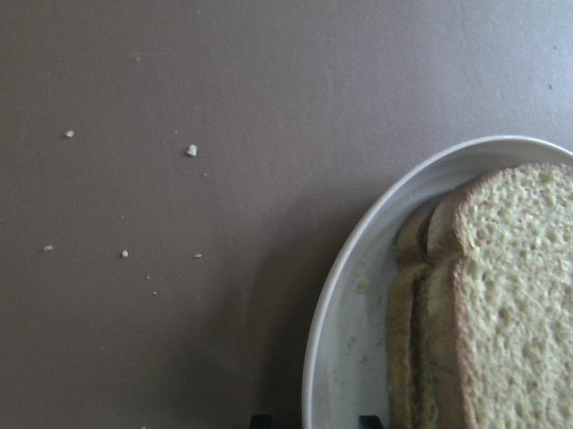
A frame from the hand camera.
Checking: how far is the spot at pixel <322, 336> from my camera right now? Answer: about 16.3 cm
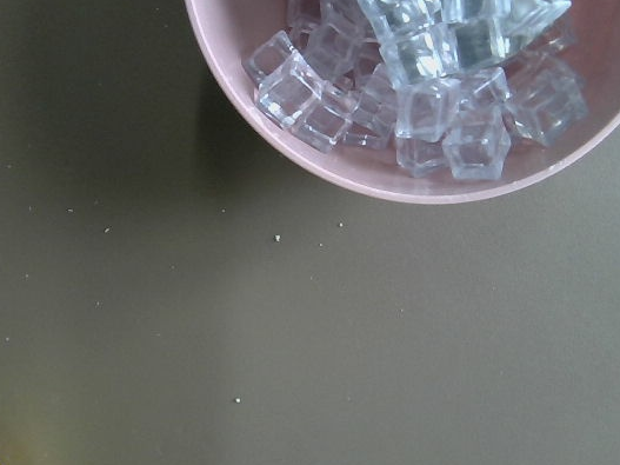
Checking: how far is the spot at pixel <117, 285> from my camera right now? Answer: about 32.0 cm
